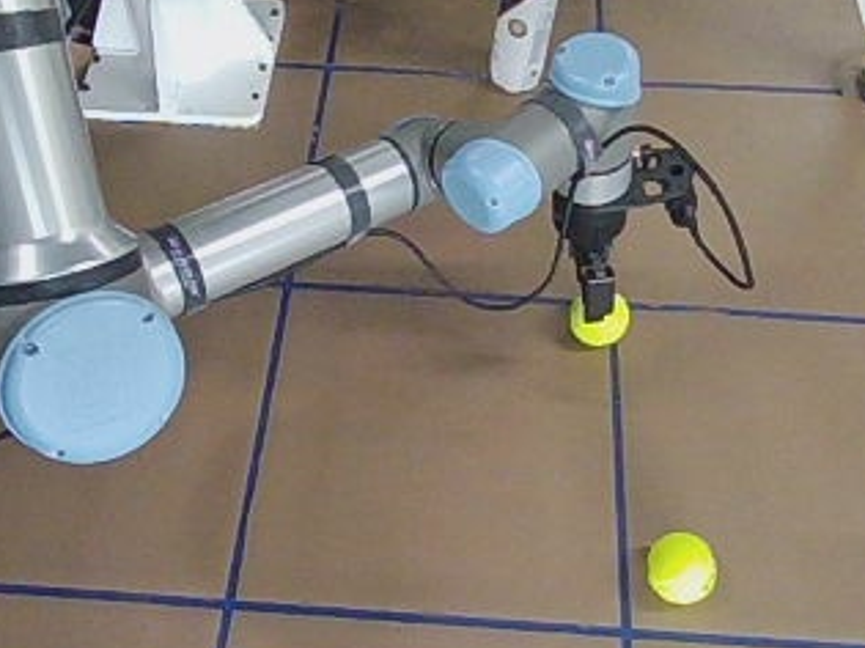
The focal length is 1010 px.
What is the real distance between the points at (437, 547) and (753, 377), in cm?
42.5
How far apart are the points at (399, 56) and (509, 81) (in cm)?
18.5
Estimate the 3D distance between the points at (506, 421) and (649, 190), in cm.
33.0
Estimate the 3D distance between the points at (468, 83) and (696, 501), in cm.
69.3
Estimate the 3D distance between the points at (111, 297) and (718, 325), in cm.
81.1
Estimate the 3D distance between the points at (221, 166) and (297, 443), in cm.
43.6
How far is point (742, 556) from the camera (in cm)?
105.4
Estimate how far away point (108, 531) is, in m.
1.07
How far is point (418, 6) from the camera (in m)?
1.56
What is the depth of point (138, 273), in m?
0.67
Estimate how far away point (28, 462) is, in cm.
111.8
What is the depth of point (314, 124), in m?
1.41
